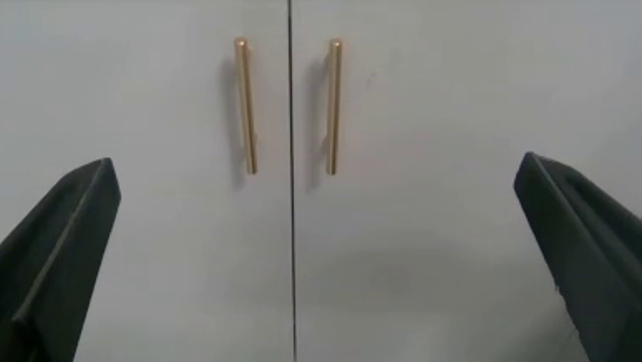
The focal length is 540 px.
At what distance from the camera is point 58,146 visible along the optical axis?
520 mm

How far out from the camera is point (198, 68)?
470 mm

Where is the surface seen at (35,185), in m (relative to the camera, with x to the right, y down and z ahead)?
(-0.303, 0.004, 0.553)

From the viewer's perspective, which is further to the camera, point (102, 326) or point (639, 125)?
point (102, 326)

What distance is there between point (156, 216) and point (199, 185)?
0.072 metres

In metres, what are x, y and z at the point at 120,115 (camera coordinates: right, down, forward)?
(-0.189, -0.062, 0.498)

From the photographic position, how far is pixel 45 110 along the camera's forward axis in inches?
19.32

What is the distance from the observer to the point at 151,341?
75.6 cm

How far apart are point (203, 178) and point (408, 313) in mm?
349

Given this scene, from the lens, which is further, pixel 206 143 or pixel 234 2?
pixel 206 143

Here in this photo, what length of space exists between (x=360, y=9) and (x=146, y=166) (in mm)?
262

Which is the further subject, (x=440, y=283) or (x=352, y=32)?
(x=440, y=283)

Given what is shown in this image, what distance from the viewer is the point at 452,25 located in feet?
1.494

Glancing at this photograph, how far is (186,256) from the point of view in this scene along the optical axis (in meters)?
0.636

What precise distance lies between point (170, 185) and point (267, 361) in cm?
37.1

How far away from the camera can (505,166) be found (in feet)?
1.858

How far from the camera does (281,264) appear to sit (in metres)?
0.655
